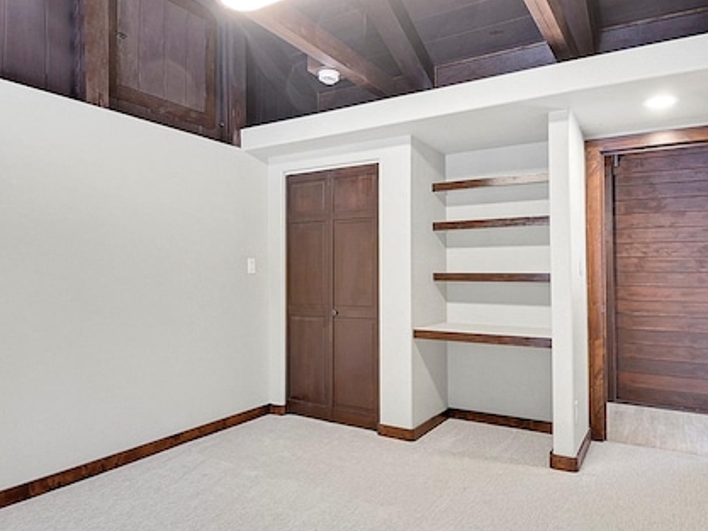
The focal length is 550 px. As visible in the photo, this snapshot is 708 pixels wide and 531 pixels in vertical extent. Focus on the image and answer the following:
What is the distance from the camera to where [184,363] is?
375 cm

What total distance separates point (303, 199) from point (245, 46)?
1379 mm

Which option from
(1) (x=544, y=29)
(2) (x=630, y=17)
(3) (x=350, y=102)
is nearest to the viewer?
(1) (x=544, y=29)

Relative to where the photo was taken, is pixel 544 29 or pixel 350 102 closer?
pixel 544 29

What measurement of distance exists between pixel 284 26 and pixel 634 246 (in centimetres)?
366

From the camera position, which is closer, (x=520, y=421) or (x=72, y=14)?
(x=72, y=14)

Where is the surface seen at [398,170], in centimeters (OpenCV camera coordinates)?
(31, -69, 401)

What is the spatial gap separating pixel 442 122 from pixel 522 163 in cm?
97

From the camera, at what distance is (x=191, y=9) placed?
4.11 meters

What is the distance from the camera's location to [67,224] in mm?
3046

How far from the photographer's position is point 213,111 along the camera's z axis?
4.27m

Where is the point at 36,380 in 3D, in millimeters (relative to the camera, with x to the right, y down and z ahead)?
(-1697, 617, 2880)

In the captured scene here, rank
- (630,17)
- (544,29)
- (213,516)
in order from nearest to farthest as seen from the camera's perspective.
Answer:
(213,516), (544,29), (630,17)

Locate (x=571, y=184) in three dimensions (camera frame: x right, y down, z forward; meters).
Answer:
(1.31, -0.49, 3.41)

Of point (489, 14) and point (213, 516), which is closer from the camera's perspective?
point (213, 516)

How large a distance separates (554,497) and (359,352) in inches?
68.7

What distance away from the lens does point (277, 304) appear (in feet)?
15.0

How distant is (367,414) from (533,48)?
304cm

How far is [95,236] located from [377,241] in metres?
1.94

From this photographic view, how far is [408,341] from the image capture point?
397 centimetres

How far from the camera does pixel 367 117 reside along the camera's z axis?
3.69 metres

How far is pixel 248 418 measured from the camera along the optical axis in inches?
170

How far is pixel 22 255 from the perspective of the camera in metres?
2.83
